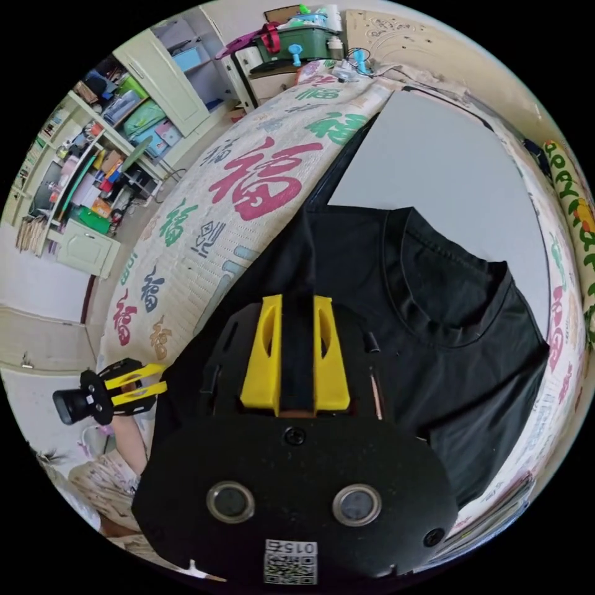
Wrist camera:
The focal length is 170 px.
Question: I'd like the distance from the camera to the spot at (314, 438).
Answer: Roughly 4.4 centimetres from the viewpoint.

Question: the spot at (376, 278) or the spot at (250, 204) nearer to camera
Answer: The spot at (376, 278) is closer.

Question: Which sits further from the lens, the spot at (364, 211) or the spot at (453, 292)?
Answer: I think the spot at (364, 211).

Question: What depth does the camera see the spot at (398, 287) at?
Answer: 18.9 centimetres.

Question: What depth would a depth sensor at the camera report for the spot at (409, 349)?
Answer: 17.6 centimetres.

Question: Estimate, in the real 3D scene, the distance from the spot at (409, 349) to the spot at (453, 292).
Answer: Straight line: 9.7 centimetres.

